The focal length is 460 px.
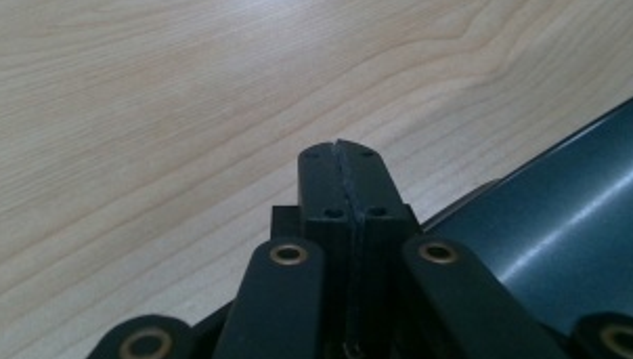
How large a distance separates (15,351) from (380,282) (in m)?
0.12

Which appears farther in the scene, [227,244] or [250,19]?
[250,19]

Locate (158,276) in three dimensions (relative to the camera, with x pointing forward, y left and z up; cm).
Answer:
(14.7, 5.2, -3.1)

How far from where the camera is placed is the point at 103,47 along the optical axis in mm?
195

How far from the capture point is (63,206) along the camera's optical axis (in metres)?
0.15

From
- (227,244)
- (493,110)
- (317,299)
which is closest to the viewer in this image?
(317,299)

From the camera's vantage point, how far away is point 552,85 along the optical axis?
20.7cm

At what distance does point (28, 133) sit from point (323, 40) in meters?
0.13

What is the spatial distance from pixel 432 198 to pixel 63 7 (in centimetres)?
19.0

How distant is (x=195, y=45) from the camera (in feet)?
0.66

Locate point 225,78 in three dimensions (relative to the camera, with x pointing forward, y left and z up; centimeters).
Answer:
(19.2, 3.9, 4.3)

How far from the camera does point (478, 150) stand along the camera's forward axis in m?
0.18

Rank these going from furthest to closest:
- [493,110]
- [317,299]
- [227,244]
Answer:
[493,110] → [227,244] → [317,299]

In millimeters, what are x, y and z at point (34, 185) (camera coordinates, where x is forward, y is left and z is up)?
(159, 103, -2)

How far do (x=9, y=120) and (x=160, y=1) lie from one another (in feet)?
0.29

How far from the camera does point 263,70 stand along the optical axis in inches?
7.73

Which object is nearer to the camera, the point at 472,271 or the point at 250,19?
the point at 472,271

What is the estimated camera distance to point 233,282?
14.9 cm

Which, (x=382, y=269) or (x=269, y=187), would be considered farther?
(x=269, y=187)

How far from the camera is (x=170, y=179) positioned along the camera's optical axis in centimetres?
16.5

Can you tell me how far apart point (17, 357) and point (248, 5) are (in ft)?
0.56

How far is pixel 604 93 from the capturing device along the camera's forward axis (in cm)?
20.7

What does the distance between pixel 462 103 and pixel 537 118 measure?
0.03 metres
